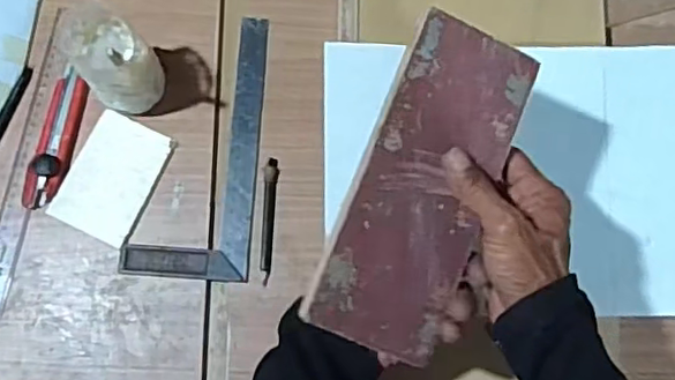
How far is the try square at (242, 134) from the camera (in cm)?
63.6
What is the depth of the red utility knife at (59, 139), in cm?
64.1
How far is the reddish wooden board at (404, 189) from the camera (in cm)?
44.8
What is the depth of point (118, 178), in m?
0.631
